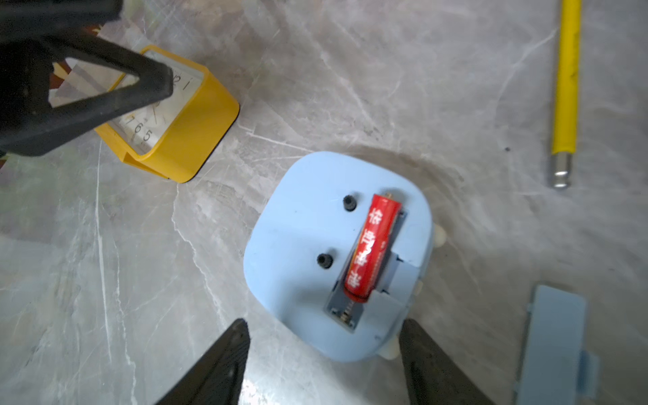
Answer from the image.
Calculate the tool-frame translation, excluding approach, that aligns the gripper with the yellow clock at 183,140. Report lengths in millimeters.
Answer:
Left by 125 mm / up by 43 mm
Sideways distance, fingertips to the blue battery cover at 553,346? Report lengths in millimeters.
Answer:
Right by 105 mm
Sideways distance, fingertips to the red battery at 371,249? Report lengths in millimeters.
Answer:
Right by 21 mm
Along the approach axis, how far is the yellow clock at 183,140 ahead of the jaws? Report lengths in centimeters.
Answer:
13.8 cm
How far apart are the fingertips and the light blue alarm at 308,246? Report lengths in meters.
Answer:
0.038 m
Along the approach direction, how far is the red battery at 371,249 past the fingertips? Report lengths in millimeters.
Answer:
20 mm
